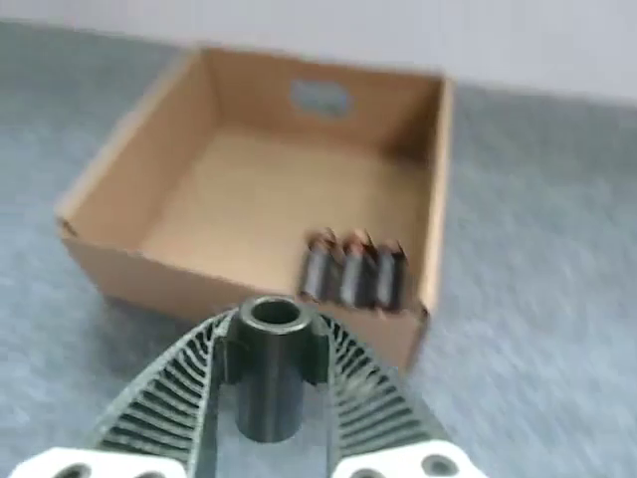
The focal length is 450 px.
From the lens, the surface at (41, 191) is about 338 mm away.
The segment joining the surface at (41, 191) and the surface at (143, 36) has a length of 226 mm.
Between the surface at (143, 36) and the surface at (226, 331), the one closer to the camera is the surface at (226, 331).
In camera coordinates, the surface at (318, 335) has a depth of 111 mm.
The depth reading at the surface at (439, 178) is 232 mm.
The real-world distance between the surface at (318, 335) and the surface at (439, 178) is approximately 146 mm.
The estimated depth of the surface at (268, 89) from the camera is 344 mm.
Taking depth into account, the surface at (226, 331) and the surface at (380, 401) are 43 mm apart.
